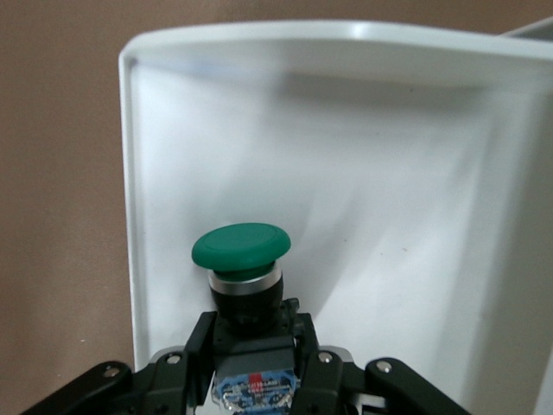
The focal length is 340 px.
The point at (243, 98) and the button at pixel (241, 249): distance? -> Close to 6.6 centimetres.
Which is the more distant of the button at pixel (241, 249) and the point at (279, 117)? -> The point at (279, 117) is more distant.
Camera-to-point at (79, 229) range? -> Maybe 23.0 centimetres.
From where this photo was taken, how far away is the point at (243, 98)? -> I'd estimate 14.5 centimetres.
